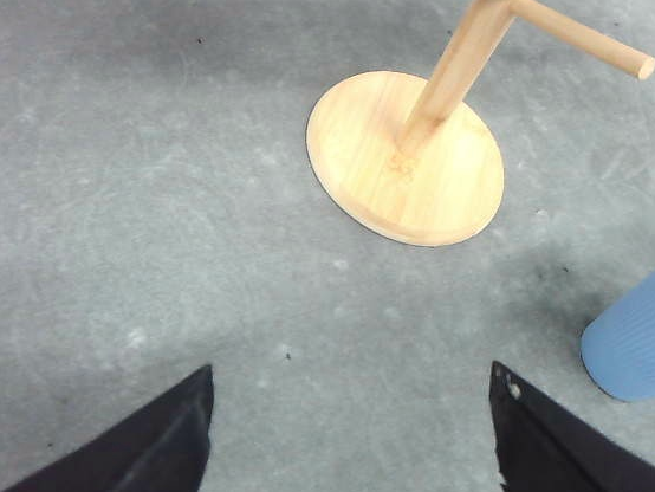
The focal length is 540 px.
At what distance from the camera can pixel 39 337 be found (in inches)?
10.85

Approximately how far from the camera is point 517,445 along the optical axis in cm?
10.6

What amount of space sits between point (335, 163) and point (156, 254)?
0.131 m

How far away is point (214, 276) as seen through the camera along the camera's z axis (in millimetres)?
316

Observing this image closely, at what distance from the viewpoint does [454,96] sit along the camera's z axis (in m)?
0.334

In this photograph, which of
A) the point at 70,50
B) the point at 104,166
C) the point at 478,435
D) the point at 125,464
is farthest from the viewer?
the point at 70,50

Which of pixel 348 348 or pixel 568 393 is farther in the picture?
pixel 568 393

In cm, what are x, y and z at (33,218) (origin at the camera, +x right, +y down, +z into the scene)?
(-16.1, -1.5, 30.6)

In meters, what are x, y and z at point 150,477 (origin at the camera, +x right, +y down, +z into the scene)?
(-0.030, 0.039, 0.092)

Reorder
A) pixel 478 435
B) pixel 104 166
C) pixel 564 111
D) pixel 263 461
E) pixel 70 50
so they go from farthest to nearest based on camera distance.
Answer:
pixel 564 111 → pixel 70 50 → pixel 104 166 → pixel 478 435 → pixel 263 461

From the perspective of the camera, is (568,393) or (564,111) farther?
(564,111)

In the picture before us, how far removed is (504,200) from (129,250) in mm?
268

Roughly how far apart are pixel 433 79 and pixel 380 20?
16.8 centimetres

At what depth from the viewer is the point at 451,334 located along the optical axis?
1.104 feet

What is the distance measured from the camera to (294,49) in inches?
16.80

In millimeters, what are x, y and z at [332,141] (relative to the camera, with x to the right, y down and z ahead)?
(4, -73, 376)

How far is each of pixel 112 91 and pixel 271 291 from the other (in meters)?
0.171

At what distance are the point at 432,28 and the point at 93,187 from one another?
328 millimetres

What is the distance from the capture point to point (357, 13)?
1.543 feet

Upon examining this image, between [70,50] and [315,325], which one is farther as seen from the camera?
[70,50]

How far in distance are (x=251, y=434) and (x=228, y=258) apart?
102mm

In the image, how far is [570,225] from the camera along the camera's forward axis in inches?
16.24

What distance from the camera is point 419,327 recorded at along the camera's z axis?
1.094 ft
